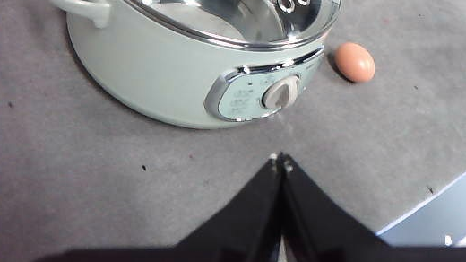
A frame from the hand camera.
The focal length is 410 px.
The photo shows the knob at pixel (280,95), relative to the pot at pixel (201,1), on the right.
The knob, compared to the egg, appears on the left side in the image.
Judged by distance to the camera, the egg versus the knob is farther.
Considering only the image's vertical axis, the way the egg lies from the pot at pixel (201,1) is down.
